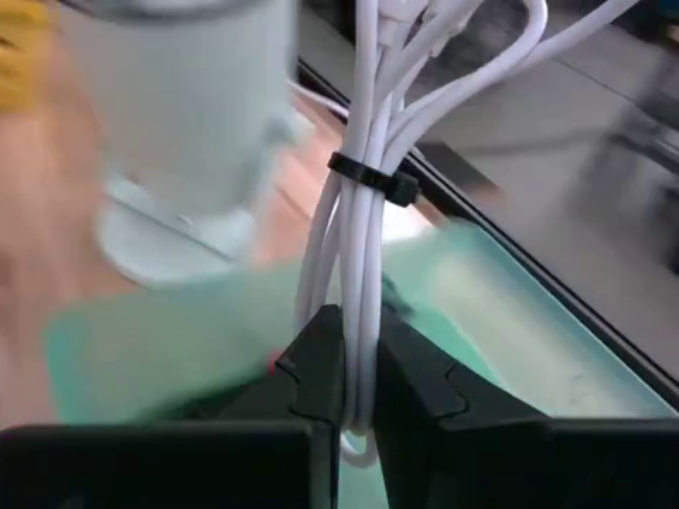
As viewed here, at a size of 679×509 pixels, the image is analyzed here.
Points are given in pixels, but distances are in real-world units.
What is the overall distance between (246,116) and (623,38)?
3613 mm

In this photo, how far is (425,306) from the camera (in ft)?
1.094

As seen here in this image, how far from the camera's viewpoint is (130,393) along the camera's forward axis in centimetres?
22.4

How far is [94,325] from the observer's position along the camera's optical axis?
0.799 ft

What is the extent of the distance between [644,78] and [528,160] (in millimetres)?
928

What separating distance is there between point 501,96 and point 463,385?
11.606 feet

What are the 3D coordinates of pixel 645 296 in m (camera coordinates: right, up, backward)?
(1.262, -0.172, -1.945)

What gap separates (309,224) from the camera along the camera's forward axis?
0.367 metres

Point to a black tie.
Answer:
(378, 184)

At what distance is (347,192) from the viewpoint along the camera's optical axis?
94 mm

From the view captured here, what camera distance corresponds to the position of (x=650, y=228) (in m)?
2.290

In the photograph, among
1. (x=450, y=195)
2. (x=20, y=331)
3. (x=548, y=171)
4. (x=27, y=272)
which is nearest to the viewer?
(x=20, y=331)

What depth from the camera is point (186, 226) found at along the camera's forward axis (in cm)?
30.0

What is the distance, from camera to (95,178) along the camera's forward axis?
1.085 ft

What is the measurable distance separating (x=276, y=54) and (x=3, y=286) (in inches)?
7.73

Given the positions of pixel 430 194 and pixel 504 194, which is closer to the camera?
pixel 430 194

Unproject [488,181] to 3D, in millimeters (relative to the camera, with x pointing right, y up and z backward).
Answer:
(724, 355, -2272)

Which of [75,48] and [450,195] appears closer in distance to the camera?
[75,48]
